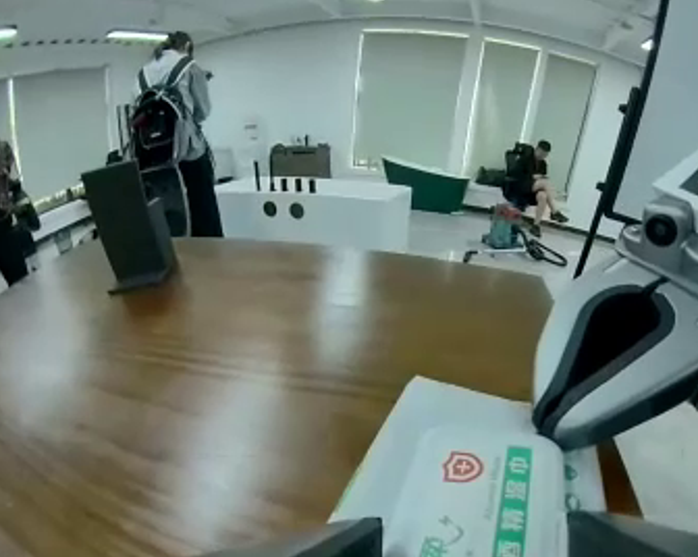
So how far away from us is the surface at (443, 495) in this picture?
3.4 in
Please determine whether the surface at (539, 240) is closer to the camera than the surface at (669, 292). Return a boolean.
false
Estimate the camera's range to the surface at (279, 131).
202.7 in
Give the depth of the surface at (674, 466) relative to the camera.
25.0 in
the surface at (545, 298) further from lens than the surface at (420, 111)
Return a boolean.
false
Estimate, in the real 3D scene, the distance from the surface at (674, 466) to the surface at (420, 111).
191.0 in
